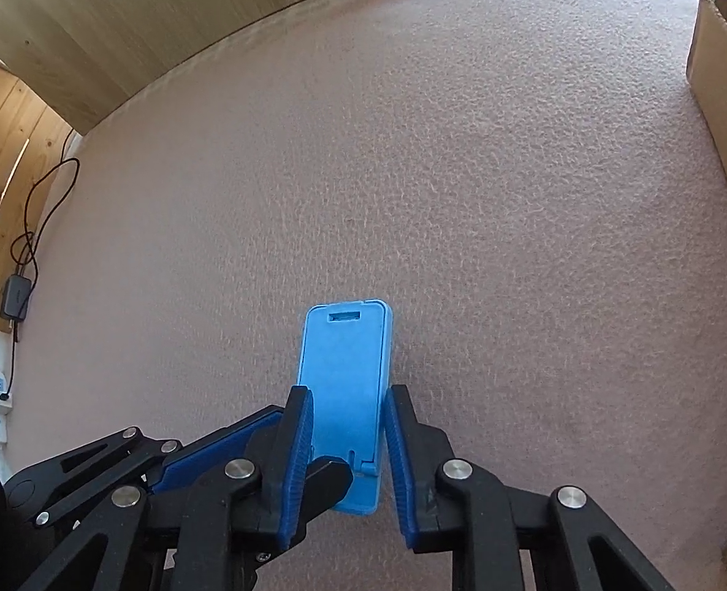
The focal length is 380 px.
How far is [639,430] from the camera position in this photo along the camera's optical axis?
112 mm

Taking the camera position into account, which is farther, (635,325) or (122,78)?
(122,78)

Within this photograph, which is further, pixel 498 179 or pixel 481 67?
pixel 481 67

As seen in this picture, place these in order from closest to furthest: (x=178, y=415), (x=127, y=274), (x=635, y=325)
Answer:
(x=635, y=325)
(x=178, y=415)
(x=127, y=274)

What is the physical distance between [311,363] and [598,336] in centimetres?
11.4

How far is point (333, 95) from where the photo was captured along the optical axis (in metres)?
0.227

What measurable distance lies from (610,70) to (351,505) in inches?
9.76

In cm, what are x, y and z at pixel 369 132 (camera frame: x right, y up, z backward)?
(0.4, 9.4, -20.5)

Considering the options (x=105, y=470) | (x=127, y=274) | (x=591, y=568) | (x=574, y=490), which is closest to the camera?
(x=591, y=568)

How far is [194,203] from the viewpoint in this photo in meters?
0.257

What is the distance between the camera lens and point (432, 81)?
0.197 metres

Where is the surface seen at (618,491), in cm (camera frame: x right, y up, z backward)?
(10.1, -7.6, -10.8)

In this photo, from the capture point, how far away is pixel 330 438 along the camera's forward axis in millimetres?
123

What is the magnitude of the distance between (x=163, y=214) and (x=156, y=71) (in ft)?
0.910

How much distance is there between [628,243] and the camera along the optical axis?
0.435ft

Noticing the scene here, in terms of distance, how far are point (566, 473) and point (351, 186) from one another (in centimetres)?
17.3

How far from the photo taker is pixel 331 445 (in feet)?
0.400

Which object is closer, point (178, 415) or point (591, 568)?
point (591, 568)

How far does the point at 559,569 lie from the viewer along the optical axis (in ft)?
0.164

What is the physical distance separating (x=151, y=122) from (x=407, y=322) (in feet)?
1.246

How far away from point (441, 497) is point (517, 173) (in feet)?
0.480

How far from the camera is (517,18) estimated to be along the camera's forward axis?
0.186 metres

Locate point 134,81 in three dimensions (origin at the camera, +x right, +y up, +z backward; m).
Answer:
(-0.313, 0.300, -0.391)
